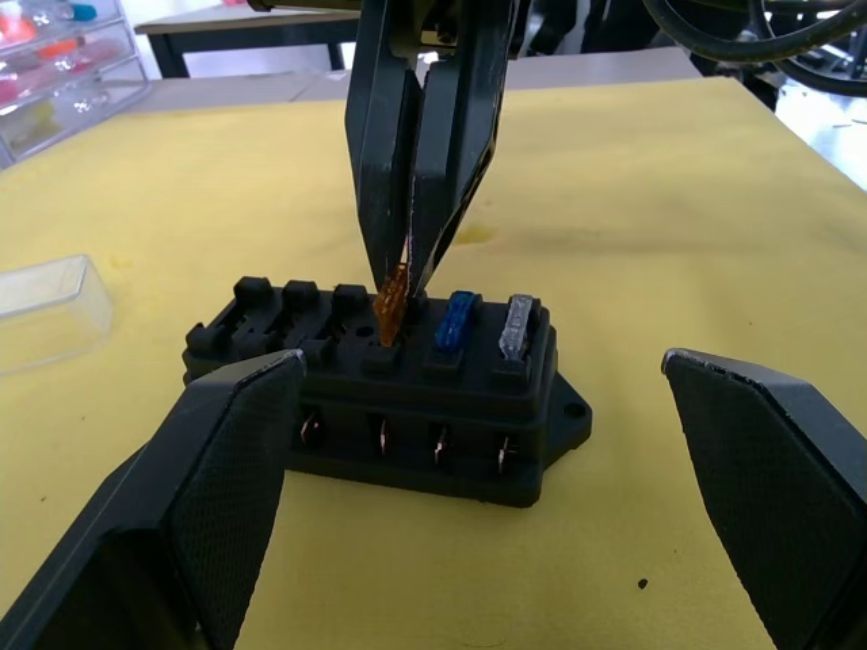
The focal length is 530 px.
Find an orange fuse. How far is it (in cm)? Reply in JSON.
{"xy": [393, 305], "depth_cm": 12.6}
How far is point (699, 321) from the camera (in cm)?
17.1
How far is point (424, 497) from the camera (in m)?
0.132
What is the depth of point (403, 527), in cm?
12.4
